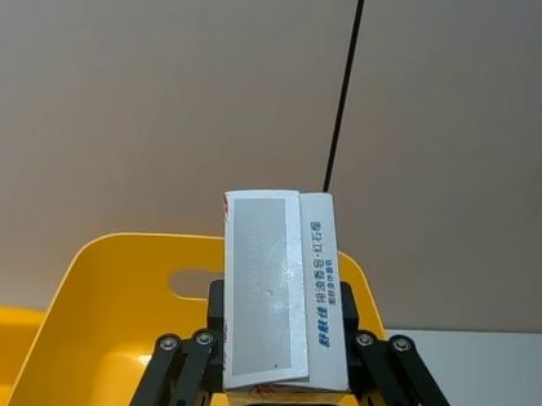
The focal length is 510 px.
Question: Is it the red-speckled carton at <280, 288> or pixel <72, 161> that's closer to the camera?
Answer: red-speckled carton at <280, 288>

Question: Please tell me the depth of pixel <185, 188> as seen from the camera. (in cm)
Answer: 38.5

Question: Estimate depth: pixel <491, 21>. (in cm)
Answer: 32.8

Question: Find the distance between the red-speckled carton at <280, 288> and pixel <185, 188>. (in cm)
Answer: 25.0

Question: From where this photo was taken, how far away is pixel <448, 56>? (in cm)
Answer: 34.0

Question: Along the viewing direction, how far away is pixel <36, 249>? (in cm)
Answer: 40.7

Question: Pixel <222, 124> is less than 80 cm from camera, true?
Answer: yes

